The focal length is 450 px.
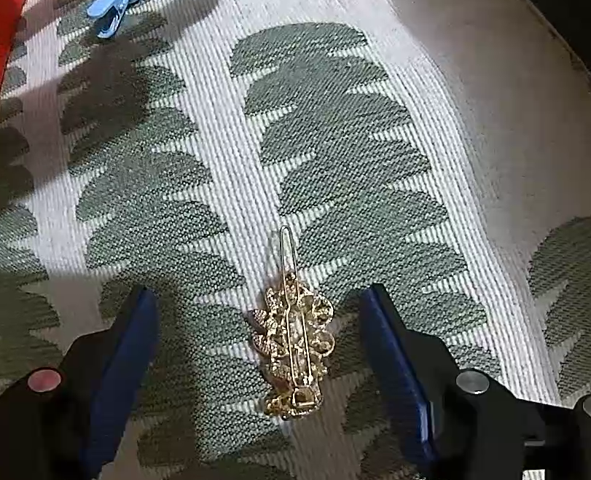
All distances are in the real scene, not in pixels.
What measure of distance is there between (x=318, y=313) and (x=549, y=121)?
0.10 meters

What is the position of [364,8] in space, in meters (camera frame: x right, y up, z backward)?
(0.026, 0.082, -0.146)

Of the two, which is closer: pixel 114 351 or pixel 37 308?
pixel 114 351

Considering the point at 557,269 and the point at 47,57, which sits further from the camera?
the point at 47,57

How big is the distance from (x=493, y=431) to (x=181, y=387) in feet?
0.29

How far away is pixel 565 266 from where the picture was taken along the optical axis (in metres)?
0.12

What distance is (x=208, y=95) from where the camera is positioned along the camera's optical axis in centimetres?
13.8

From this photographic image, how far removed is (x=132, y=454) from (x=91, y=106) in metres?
0.12

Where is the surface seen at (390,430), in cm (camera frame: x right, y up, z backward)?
(2.7, -5.4, -11.8)

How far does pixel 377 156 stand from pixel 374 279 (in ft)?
0.12

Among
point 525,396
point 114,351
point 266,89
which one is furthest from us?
point 266,89

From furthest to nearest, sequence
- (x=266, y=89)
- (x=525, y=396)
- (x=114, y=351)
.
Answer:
(x=266, y=89), (x=525, y=396), (x=114, y=351)

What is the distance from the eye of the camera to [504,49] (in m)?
0.14

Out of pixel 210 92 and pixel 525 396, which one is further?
pixel 210 92

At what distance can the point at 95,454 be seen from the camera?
6.8 centimetres

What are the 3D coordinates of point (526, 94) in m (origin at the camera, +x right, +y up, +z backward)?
(0.082, 0.048, -0.138)

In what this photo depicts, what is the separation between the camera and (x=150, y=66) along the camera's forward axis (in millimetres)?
143

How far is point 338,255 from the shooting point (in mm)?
128

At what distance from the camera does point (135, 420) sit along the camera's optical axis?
12.6cm

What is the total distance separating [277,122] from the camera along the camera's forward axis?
0.442 feet

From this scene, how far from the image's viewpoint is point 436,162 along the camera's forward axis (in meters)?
0.13

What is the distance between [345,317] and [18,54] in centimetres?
16.6
